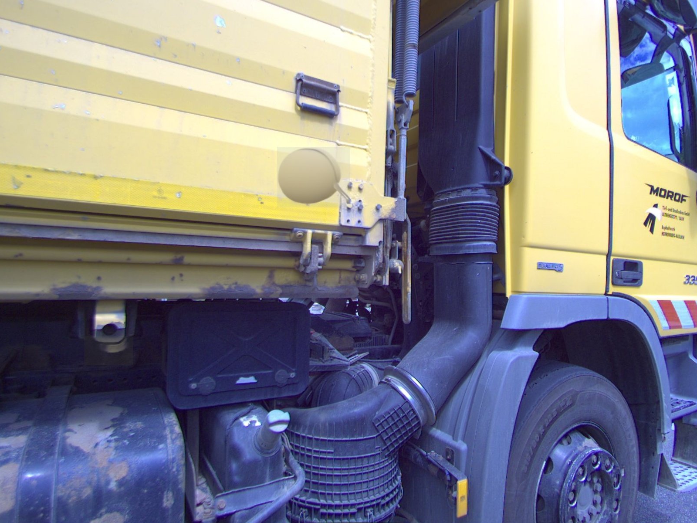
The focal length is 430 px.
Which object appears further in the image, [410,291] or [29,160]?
[410,291]

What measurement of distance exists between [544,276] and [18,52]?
1.72 m

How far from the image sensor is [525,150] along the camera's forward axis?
4.82 feet

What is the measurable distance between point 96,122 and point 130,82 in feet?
0.49

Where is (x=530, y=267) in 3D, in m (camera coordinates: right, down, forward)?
(0.69, 0.02, 1.60)

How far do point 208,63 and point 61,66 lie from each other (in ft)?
1.31

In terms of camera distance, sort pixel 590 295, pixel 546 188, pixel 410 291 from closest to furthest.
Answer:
pixel 546 188 < pixel 590 295 < pixel 410 291

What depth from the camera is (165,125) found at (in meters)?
1.28

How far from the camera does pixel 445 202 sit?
5.31 ft

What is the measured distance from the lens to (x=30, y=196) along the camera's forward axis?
1067mm

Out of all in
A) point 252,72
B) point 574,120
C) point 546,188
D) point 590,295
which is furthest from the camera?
point 590,295

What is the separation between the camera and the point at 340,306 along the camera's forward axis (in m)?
3.26

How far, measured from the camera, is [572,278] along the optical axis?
1.54 m

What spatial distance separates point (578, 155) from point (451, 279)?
63 cm

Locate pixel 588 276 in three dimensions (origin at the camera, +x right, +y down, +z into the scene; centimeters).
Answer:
(96, 6, 169)

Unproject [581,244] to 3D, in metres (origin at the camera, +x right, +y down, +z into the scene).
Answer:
(0.88, -0.06, 1.60)

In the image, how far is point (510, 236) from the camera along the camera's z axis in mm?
1684

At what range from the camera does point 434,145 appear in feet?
6.38

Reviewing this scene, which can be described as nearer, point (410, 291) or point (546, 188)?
point (546, 188)

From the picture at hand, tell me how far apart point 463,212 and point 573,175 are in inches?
19.6

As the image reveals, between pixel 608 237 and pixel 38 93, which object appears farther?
pixel 608 237

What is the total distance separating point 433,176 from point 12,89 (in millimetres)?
1460

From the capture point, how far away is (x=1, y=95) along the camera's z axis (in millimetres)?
1036
